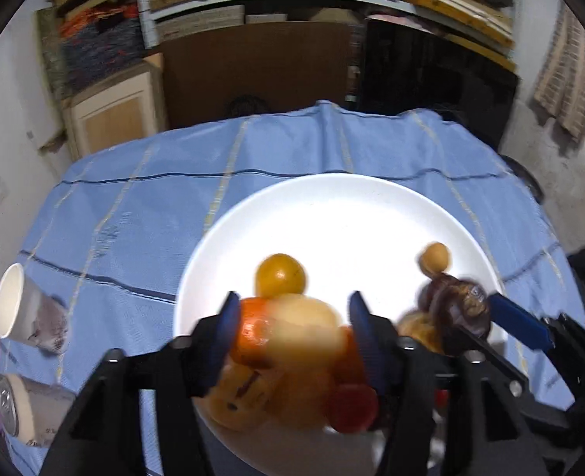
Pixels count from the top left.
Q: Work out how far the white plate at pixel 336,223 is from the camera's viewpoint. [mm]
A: Roughly 217 mm from the viewpoint.
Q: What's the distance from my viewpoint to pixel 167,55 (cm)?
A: Estimated at 70.0 cm.
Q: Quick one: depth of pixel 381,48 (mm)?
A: It's roughly 695 mm from the lens.
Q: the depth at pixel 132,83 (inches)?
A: The camera is 28.4 in from pixel 132,83.
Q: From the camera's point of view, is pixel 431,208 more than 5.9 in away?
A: Yes
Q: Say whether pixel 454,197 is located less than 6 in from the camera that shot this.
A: No
